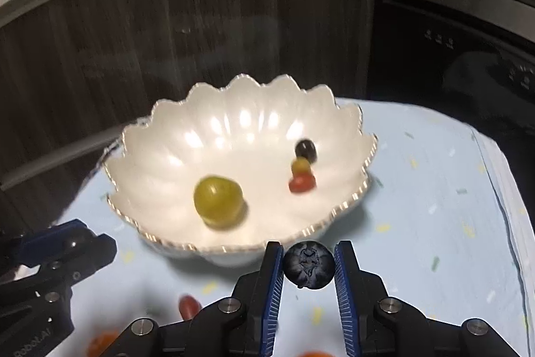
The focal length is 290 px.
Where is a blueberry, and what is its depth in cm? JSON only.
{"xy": [308, 262], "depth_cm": 11.0}
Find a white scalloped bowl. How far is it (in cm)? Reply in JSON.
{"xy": [239, 132], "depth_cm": 38.7}
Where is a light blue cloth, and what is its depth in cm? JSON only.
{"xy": [442, 226], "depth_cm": 27.8}
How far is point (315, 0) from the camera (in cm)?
56.1
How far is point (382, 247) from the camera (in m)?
0.265
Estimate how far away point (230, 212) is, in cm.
25.8
